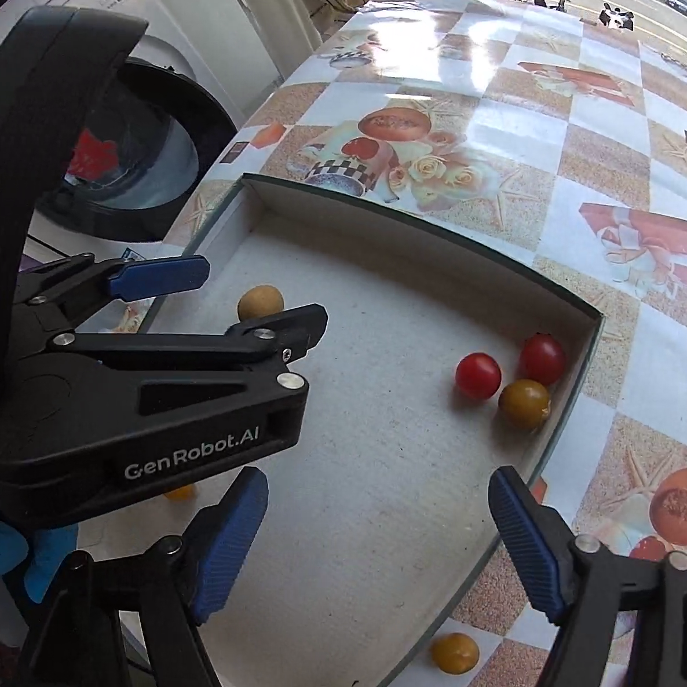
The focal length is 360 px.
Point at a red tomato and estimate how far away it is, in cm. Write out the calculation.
Pixel: (477, 372)
Opposite edges: (455, 376), (501, 376)
Apparent size = 501 - 455 = 46 px
True size ≈ 2.0 cm
Depth = focal length × true size / apparent size = 360 × 2.0 / 46 = 15.7 cm
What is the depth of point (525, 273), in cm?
13.7
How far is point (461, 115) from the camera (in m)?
0.196
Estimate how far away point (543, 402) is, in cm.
13.7
